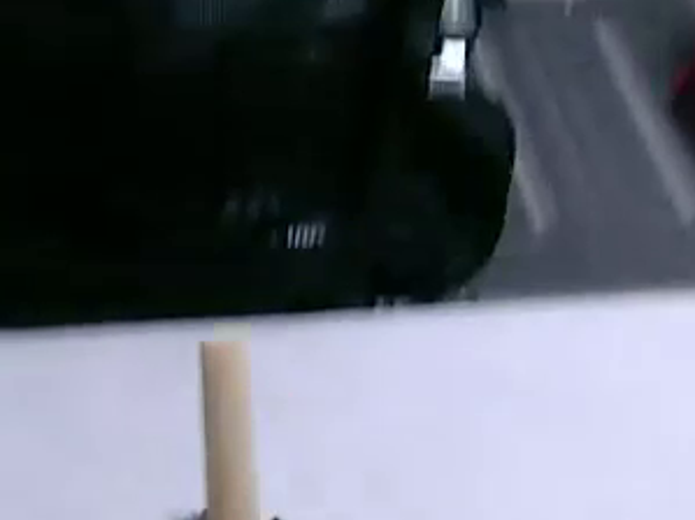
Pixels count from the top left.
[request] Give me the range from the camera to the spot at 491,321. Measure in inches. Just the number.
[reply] 20.0
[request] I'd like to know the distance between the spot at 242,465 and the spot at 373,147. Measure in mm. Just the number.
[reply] 730
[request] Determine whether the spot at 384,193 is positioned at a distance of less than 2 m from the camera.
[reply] Yes
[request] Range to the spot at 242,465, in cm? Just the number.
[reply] 12.3
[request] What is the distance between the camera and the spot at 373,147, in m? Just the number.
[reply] 0.843
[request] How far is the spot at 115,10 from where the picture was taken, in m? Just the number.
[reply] 0.734
